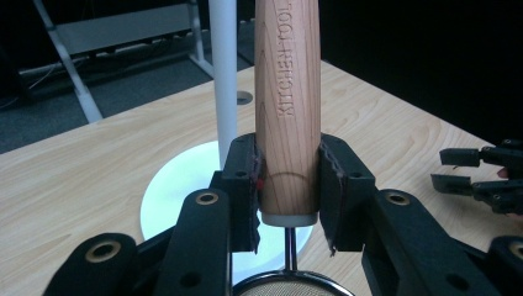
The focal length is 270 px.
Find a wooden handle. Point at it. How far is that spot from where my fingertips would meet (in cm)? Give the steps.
Where the fingertips would meet: at (285, 152), depth ≈ 11.2 cm
Wooden handle: at (288, 21), depth ≈ 9.6 cm
Forward = object depth - fingertip depth = 9.6 - 11.2 = -1.6 cm
Right of the fingertips ≈ 0.0 cm
Down from the fingertips ≈ -4.7 cm
Straight-line distance = √(forward² + right² + down²) = √((-1.6)² + 0.0² + (-4.7)²) = 5.0 cm
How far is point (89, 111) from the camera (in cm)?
129.8
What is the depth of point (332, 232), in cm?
8.3
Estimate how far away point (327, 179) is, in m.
0.09
